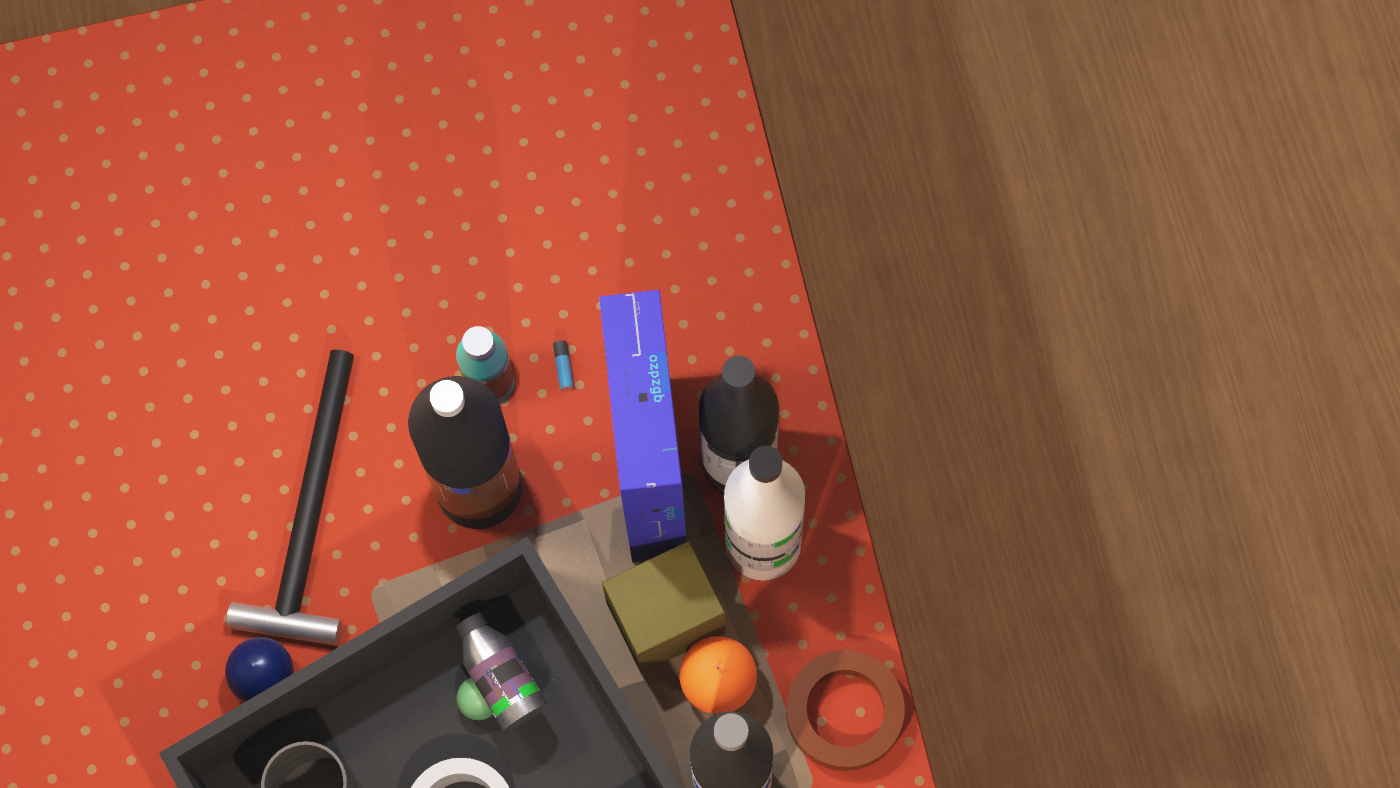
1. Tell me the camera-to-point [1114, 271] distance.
3.66 meters.
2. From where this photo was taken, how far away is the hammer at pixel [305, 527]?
2.66 meters.
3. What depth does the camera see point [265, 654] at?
2.58 meters.
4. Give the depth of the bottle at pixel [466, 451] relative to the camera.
2.45 meters.
